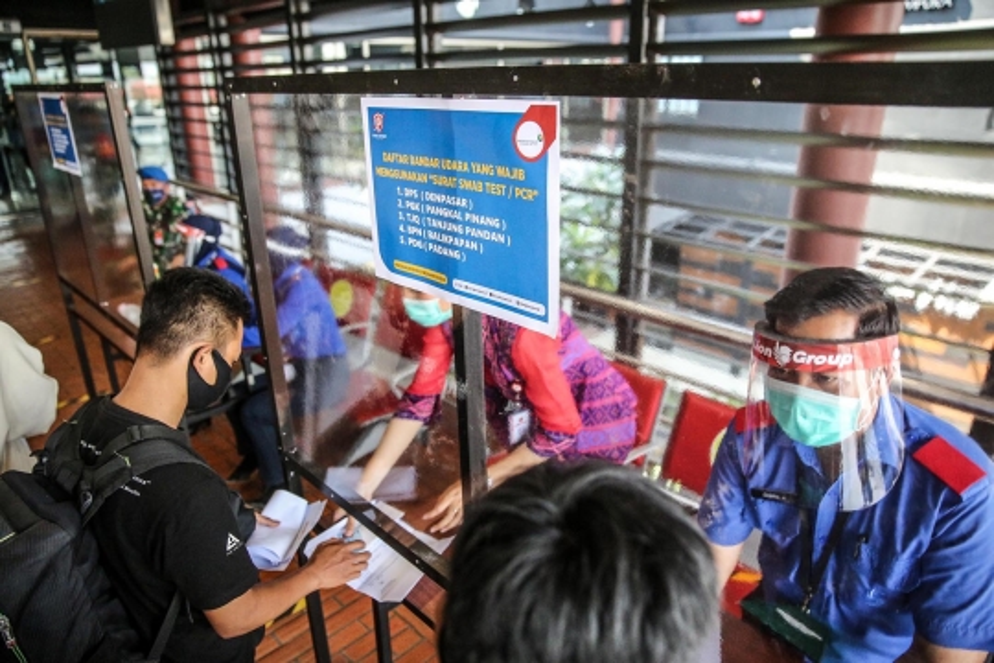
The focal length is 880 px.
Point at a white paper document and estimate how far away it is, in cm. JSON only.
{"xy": [381, 562], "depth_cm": 168.9}
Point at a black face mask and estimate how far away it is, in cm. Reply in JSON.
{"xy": [201, 387], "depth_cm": 171.2}
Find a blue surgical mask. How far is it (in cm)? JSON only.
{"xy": [812, 413], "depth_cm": 130.3}
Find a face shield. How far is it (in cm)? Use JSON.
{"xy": [823, 418], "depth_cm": 130.5}
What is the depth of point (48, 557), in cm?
148.2
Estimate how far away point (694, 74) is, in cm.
97.5
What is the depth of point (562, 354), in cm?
174.6
